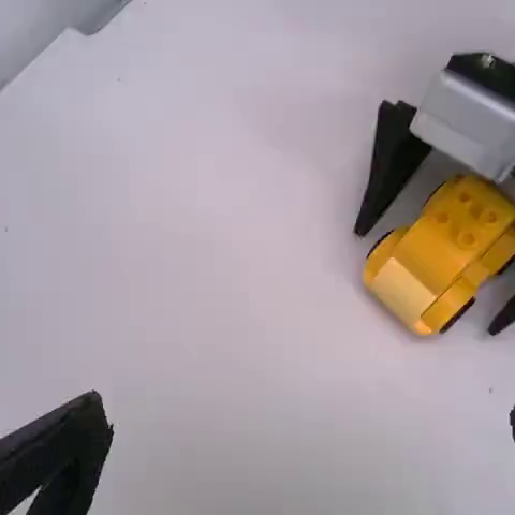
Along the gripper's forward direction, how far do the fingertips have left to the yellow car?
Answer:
Roughly 0.119 m
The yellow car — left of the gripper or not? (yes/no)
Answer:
No
